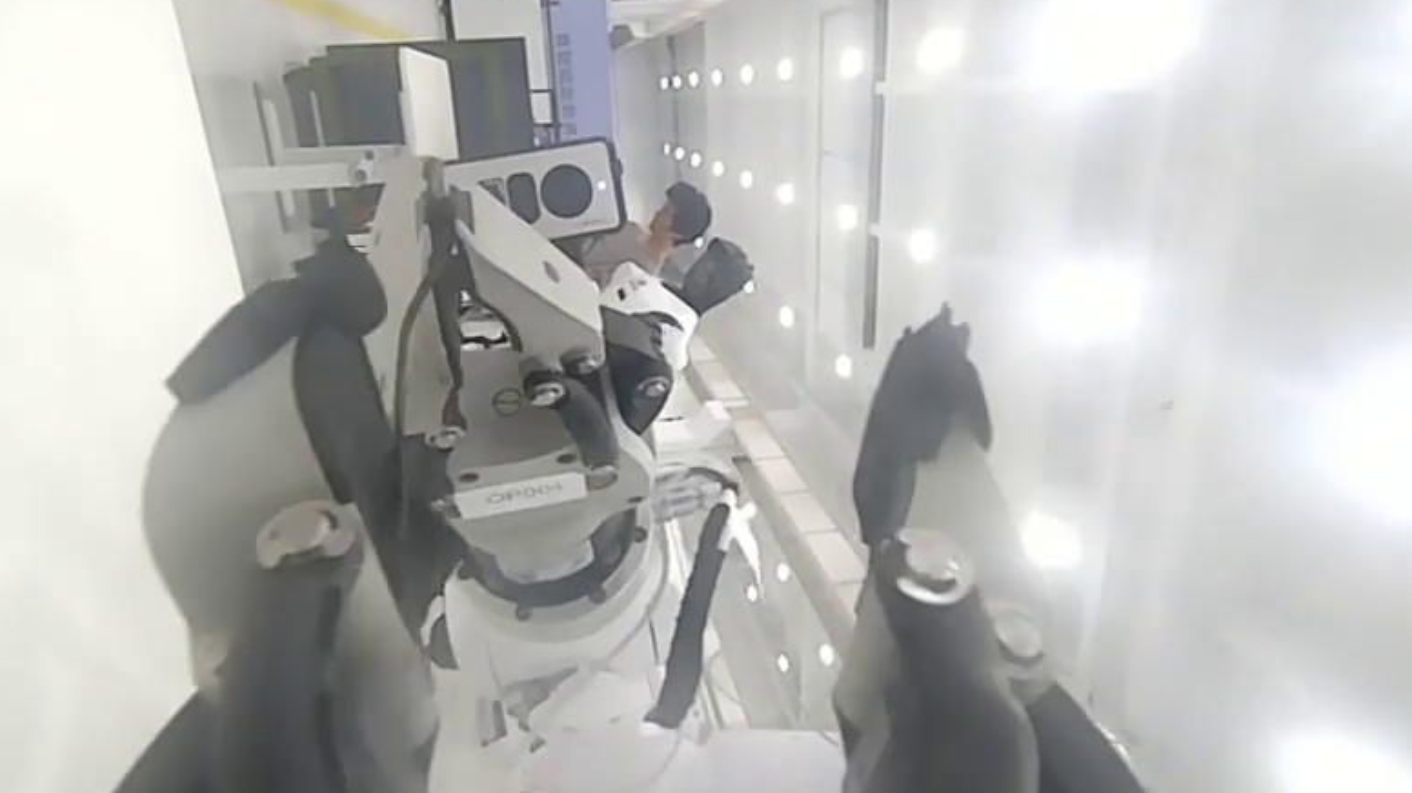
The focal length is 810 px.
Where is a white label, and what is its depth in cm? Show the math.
Pixel: (552, 488)
Edges: (457, 507), (586, 483)
Apparent size = sqrt((586 - 457)^2 + (507 - 483)^2) = 131 px
Real size: about 3.4 cm
Depth = focal length * real size / apparent size = 810 * 3.4 / 131 = 21.0 cm
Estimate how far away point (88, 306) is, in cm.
44.6
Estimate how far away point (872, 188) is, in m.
6.475
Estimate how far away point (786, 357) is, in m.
6.790
